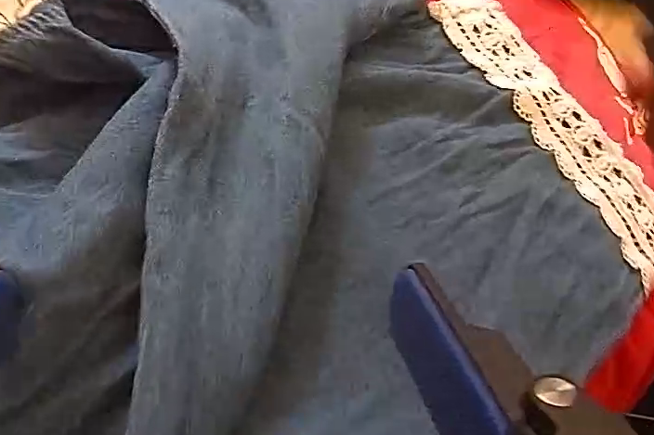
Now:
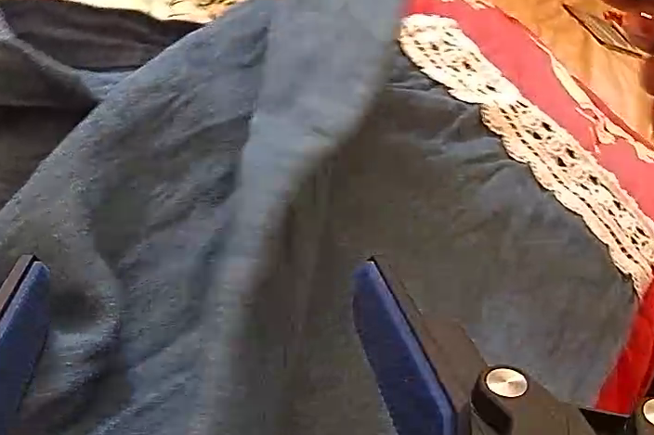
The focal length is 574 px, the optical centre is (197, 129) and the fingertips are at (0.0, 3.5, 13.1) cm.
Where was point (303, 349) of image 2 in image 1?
[305, 314]
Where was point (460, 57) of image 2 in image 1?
[500, 41]
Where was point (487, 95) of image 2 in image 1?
[521, 81]
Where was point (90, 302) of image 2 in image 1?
[130, 266]
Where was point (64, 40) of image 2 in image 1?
[122, 22]
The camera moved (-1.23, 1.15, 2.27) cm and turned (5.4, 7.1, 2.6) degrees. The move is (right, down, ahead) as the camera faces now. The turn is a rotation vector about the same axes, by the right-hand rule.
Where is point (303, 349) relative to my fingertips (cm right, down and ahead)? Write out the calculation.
In image 1: (305, 314)
Lens distortion: large, but it has little effect on this depth
Corrected for the turn = (305, 314) rotated by (-5.4, -7.1, -2.6) degrees = (245, 368)
Disparity in x = 245 - 303 = -58 px
Pixels from centre = 245 - 197 = 48 px
Depth = (focal length * move right - pixels from centre * move ahead) / disparity = (574 * (-1.23) - 48 * 2.27) / (-58) = (-706.02 - 108.96) / (-58) = -814.98 / (-58) = 14.1 cm
Right of the camera: about 2.8 cm
Down from the camera: about 5.8 cm
Offset = (right, down, depth) - fingertips = (2.8, 5.8, 14.1) - (0.0, 3.5, 13.1) = (2.8, 2.3, 1.0) cm
Is that point where the fingertips would close? no
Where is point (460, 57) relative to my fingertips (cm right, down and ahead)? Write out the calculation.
In image 1: (500, 41)
Lens distortion: too large to triangulate
Depth by eye: about 29.5 cm
Right of the camera: about 14.7 cm
Down from the camera: about -4.0 cm
Offset = (right, down, depth) - fingertips = (14.7, -4.0, 29.5) - (0.0, 3.5, 13.1) = (14.7, -7.5, 16.4) cm
Is that point where the fingertips would close? no
